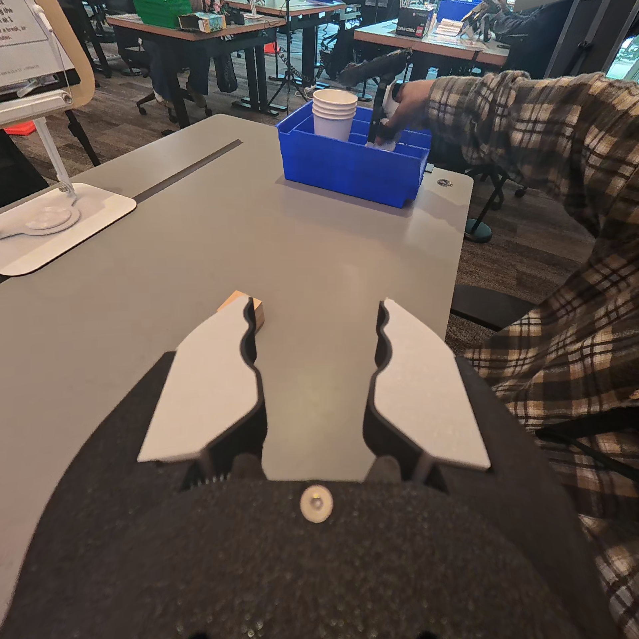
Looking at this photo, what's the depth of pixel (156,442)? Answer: 0.062 meters
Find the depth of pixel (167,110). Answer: 2.811 meters
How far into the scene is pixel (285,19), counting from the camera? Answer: 2.322 meters
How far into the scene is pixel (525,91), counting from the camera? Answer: 0.373 meters
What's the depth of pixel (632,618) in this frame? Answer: 0.188 meters
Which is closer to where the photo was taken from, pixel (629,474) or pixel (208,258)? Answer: pixel (629,474)
